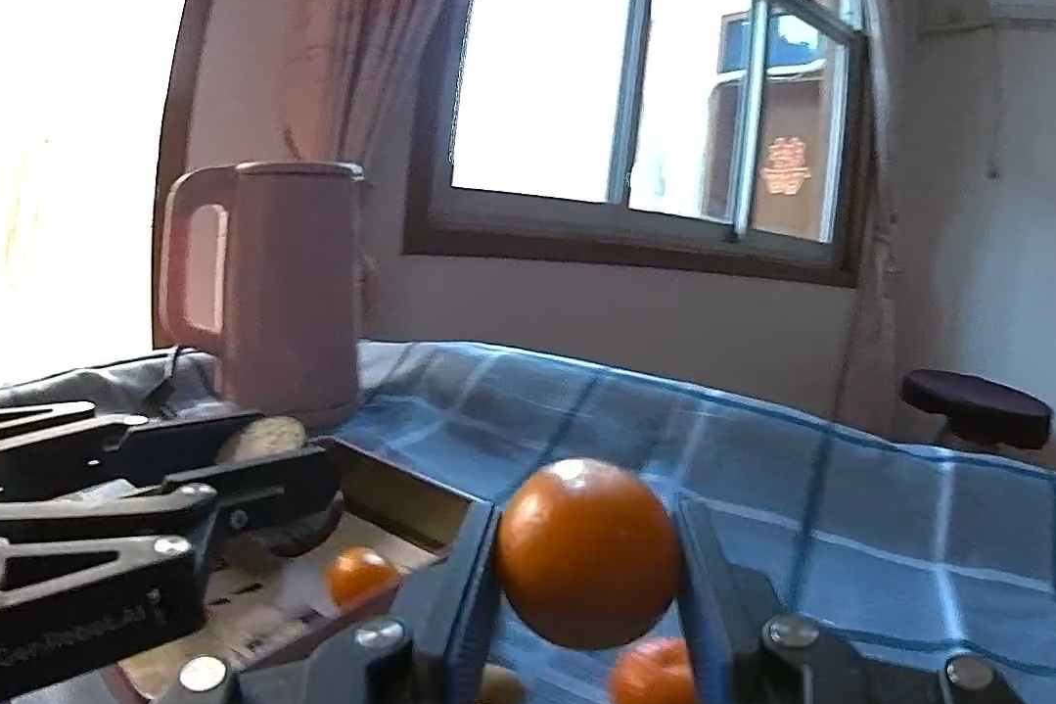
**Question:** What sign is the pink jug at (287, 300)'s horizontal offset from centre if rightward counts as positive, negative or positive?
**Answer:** negative

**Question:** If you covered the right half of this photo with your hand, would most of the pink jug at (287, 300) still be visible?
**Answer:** yes

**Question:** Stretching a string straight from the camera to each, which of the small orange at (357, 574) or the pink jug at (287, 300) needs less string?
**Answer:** the small orange

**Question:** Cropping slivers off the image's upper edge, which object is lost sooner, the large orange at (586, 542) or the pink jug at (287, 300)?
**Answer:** the pink jug

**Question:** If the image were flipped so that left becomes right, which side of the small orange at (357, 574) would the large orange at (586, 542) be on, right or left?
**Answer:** left

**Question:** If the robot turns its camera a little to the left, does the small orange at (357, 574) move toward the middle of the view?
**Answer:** yes

